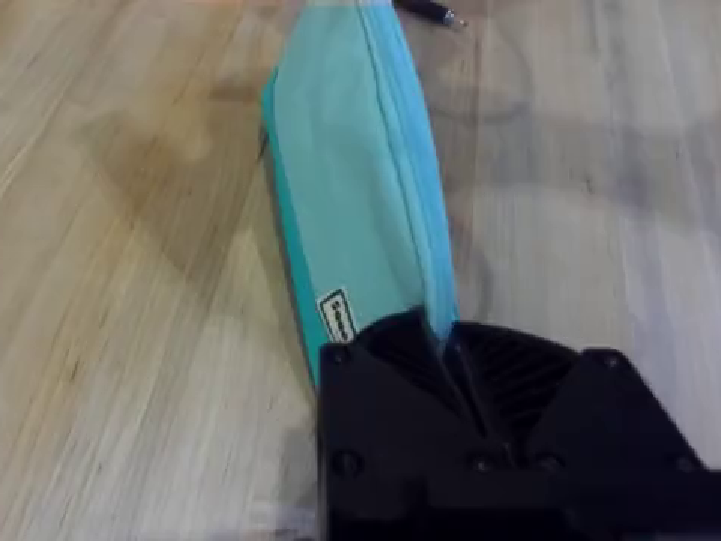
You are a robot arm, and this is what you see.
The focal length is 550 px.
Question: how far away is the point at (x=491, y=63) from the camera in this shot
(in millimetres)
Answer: 416 mm.

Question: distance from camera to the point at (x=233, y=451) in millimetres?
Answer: 252 mm.

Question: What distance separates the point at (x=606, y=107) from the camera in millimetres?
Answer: 408 mm.

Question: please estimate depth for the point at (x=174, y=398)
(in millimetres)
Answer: 259 mm.

